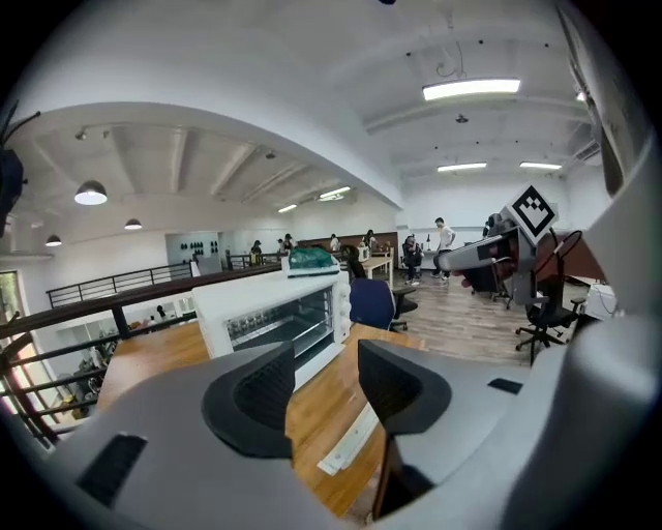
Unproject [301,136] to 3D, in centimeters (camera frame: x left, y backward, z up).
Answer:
(28.4, -127.7, 128.8)

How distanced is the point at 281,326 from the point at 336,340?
207mm

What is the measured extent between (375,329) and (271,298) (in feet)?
1.616

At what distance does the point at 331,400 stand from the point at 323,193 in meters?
5.103

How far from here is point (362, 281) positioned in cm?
121.5

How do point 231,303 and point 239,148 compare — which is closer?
point 231,303

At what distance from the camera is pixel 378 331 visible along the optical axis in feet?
1.992

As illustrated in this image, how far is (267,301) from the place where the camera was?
0.949 ft

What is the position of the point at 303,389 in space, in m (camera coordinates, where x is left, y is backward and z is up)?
(0.070, -0.344, -0.327)

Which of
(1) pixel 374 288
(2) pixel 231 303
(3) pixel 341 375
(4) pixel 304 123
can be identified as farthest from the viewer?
(4) pixel 304 123

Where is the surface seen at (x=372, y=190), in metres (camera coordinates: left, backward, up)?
(-0.827, -2.804, 1.449)

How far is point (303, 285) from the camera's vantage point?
384 mm

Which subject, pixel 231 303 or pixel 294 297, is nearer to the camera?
pixel 231 303

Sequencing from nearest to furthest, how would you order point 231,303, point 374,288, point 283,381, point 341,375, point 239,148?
point 283,381 → point 231,303 → point 341,375 → point 374,288 → point 239,148

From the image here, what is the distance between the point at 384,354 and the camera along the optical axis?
0.276 feet

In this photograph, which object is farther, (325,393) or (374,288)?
(374,288)

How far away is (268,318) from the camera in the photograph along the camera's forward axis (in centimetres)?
53.6

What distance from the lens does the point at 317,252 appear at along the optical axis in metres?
0.511

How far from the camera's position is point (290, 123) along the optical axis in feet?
3.791

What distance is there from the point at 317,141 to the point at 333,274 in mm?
1715

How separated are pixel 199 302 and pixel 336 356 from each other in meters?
0.427

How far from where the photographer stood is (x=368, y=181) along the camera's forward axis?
2.455m

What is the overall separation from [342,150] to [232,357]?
241.9 cm
